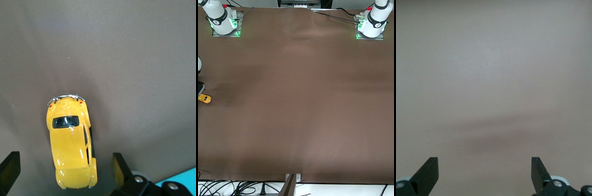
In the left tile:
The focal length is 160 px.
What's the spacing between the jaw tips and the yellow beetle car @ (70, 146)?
14 millimeters
